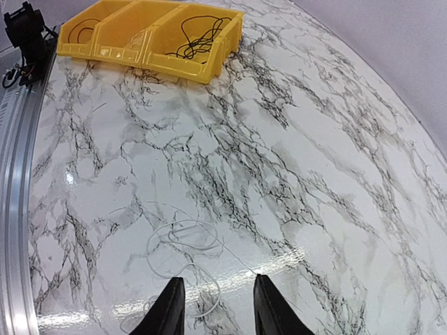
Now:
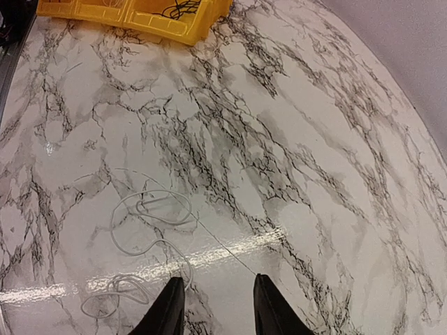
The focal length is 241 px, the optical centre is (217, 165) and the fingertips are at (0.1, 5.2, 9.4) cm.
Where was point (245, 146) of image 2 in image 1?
[262, 176]
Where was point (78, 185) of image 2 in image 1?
[112, 217]
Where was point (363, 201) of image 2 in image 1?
[372, 218]
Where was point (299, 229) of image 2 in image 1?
[315, 248]
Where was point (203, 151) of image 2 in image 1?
[225, 183]
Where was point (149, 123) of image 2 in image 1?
[174, 160]
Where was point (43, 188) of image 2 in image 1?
[79, 220]
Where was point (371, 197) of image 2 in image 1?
[381, 214]
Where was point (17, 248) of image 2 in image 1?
[55, 274]
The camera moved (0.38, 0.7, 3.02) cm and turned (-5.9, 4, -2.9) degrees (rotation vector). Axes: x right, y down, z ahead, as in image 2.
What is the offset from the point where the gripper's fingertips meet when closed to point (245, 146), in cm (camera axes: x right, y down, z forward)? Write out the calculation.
Same point in image 1: (262, 176)
Lens distortion: small
Corrected for the turn = (262, 176) rotated by (5.9, -4, 2.9) degrees = (245, 153)
Parallax in y = 153 - 146 = 7 px, too small to triangulate
Estimated depth: about 26.8 cm
Right of the camera = (x - centre x) * depth / focal length = (245 - 217) * 26.8 / 241 = 3.1 cm
Down from the camera = (y - centre y) * depth / focal length = (146 - 165) * 26.8 / 241 = -2.1 cm
From the fingertips = (right, down, depth) - fingertips = (3.1, -2.1, 26.8) - (0.1, 5.2, 9.4) = (3.0, -7.3, 17.4) cm
Between the fingers? no
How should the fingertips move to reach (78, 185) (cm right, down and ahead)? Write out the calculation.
Same point in image 1: (112, 217)
Lens distortion: too large to triangulate
Estimated depth: about 22.3 cm
Right of the camera: about -14.6 cm
Down from the camera: about 2.1 cm
From the fingertips = (right, down, depth) - fingertips = (-14.6, 2.1, 22.3) - (0.1, 5.2, 9.4) = (-14.7, -3.1, 12.9) cm
Between the fingers? no
